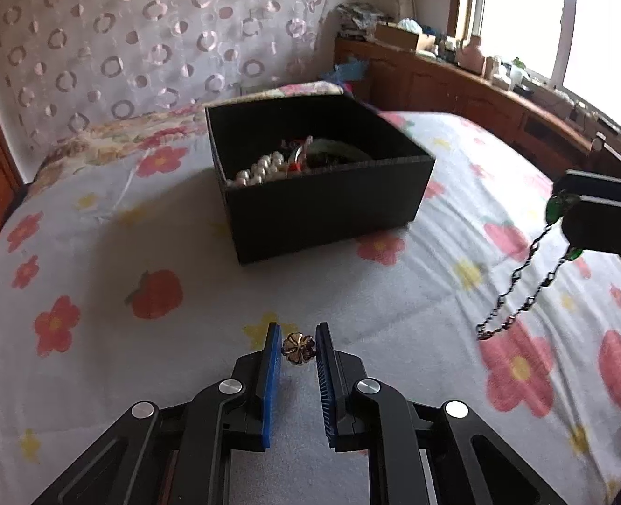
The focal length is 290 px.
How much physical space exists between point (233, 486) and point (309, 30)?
2.250m

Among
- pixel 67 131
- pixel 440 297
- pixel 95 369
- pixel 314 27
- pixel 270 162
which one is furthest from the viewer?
pixel 314 27

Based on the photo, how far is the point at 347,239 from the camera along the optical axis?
0.607 ft

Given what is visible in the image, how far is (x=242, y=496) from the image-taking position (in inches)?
3.29

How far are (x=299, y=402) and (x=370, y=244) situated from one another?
108mm

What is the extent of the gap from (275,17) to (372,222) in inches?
79.31

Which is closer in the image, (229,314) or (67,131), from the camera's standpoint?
(229,314)

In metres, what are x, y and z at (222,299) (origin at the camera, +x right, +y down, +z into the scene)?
(-0.048, 0.026, 0.149)

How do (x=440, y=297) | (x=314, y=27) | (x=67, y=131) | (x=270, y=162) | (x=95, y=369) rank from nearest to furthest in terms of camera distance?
(x=95, y=369) → (x=440, y=297) → (x=270, y=162) → (x=67, y=131) → (x=314, y=27)

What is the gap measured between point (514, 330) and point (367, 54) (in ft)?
6.501

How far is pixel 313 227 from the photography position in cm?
16.4

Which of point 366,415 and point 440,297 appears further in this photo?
point 440,297

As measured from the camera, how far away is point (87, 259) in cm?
16.0

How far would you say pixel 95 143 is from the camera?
807mm

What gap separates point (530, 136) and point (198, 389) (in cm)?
140.6

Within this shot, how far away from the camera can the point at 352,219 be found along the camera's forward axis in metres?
0.171

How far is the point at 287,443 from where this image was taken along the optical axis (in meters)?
0.102

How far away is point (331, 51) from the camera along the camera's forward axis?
5.854 ft

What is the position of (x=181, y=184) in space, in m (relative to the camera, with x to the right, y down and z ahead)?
(-0.108, -0.058, 0.220)

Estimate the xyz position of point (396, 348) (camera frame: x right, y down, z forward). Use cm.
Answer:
(4.4, 4.8, 13.6)

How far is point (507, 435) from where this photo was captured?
99mm

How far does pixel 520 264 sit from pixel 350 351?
0.515 feet
